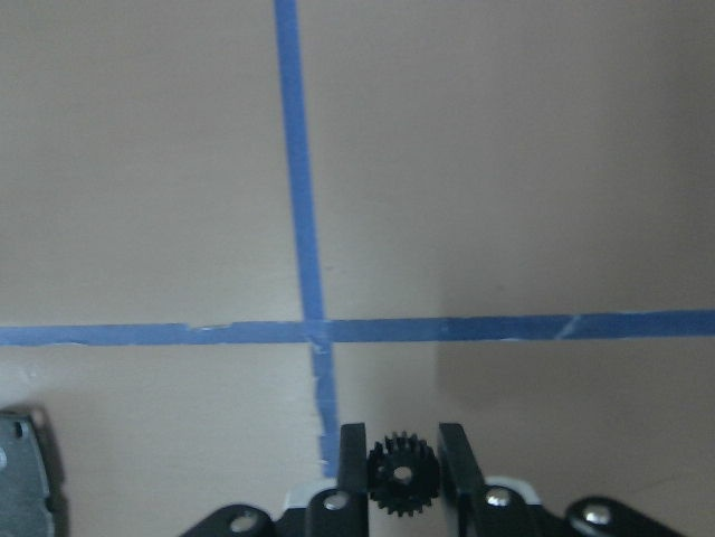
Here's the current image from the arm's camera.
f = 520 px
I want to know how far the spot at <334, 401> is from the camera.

0.228 m

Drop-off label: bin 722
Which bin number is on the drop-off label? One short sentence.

The drop-off label says bin 722.

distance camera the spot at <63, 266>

0.256 m

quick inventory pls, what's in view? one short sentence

A black gear held between black gripper fingers, blue tape lines, and part of a dark grey object at the left edge.

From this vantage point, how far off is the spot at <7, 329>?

0.266 m

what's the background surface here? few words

plain greyish-beige surface

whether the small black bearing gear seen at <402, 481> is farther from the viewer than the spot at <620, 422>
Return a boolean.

false

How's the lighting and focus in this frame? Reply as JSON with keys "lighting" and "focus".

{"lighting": "dim", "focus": "slightly soft"}

